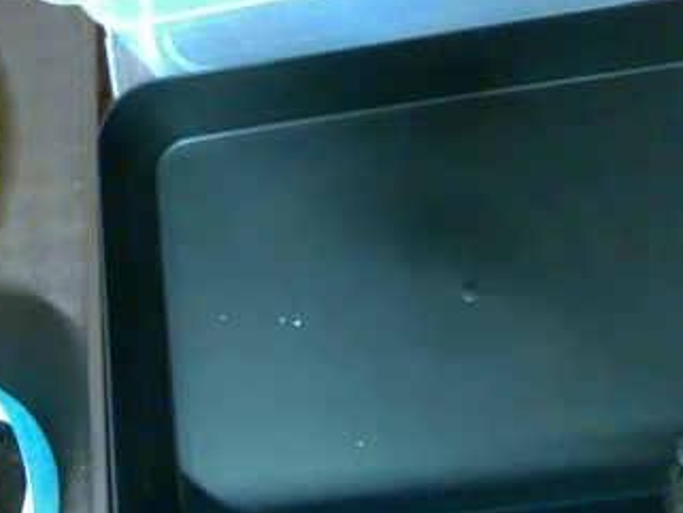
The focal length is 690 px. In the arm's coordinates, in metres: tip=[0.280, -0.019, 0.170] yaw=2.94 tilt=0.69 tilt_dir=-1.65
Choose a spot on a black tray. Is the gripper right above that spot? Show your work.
Black tray: pixel (496, 247)
Where the gripper would land: (382, 440)
Error right in the image ≈ 0.047 m
Error up in the image ≈ 0.076 m
Image right, in the arm's axes = (cos(yaw), sin(yaw)) = (cos(2.94), sin(2.94)) = (-0.980, 0.200)
Image up, in the arm's axes = (-sin(yaw), cos(yaw)) = (-0.200, -0.980)
Move = error right * image right + error up * image up = 0.047 * (-0.980, 0.200) + 0.076 * (-0.200, -0.980) = (-0.061, -0.065) m
Target = tip + move = (0.280, -0.019) + (-0.061, -0.065) = (0.219, -0.084) m
Length of the move = sqrt((-0.061)^2 + (-0.065)^2) = 0.089 m
Lined up (within 0.02 m)? 0.089 >= 0.02, so no
